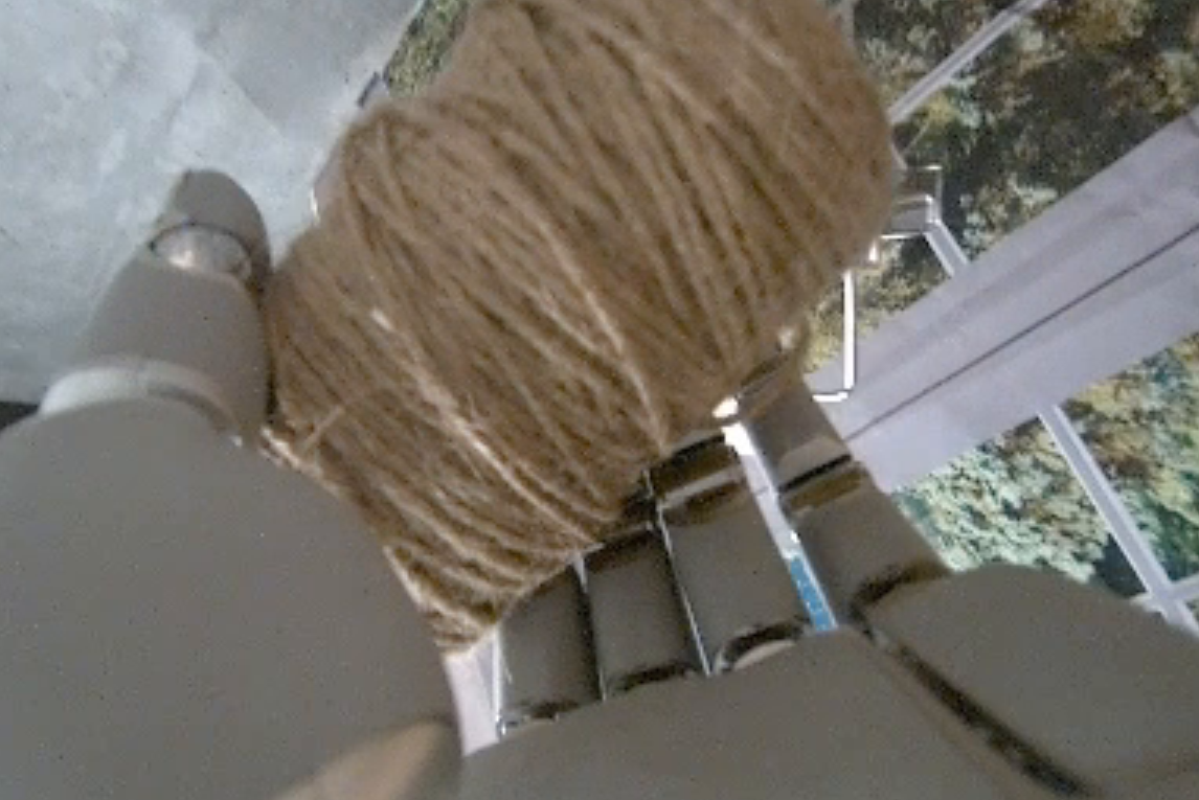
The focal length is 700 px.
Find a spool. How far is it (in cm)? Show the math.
Location: (588, 221)
Endpoints: (414, 91), (716, 402)
Size in the image = sqrt((716 - 414)^2 + (402 - 91)^2) = 434 px
Real size ≈ 5.5 cm
Distance = focal length * real size / size in the image = 700 * 5.5 / 434 = 8.9 cm
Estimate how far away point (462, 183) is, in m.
0.086
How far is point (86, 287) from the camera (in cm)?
113.0
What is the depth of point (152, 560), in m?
0.052
